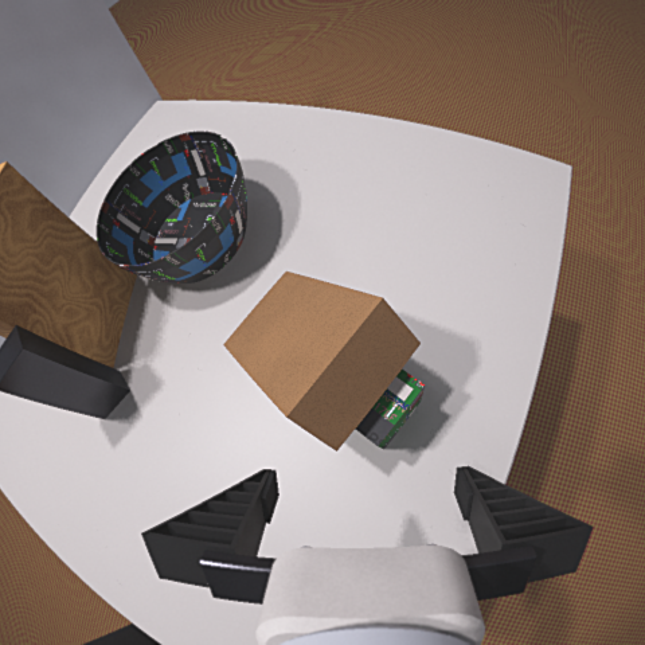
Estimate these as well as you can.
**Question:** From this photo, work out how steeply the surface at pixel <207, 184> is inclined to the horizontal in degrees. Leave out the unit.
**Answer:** 67

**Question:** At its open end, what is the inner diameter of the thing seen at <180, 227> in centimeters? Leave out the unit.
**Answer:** 18.1

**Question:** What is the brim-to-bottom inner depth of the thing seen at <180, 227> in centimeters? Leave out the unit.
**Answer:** 9.1

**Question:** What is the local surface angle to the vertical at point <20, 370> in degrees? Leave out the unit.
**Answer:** 0

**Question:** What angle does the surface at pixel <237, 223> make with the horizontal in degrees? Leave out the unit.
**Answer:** 73

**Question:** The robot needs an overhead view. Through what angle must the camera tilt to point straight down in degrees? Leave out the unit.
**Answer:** 24

